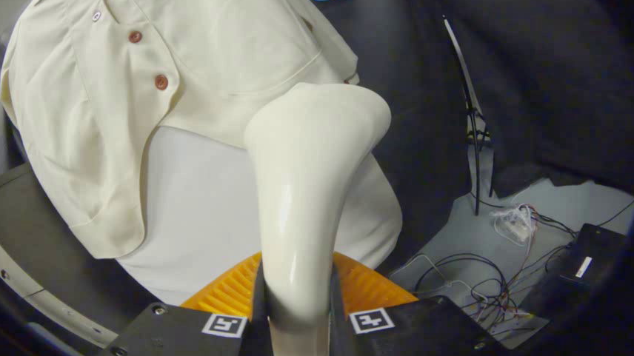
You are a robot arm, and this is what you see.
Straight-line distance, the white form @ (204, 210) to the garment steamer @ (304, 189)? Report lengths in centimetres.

14 cm.

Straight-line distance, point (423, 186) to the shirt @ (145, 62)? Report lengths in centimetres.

89 cm.

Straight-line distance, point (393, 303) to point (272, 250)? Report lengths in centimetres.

6 cm.

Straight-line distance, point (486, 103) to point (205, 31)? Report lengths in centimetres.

93 cm.

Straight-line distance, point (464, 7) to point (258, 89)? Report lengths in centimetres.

79 cm.

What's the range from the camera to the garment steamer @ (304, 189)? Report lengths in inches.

4 in.

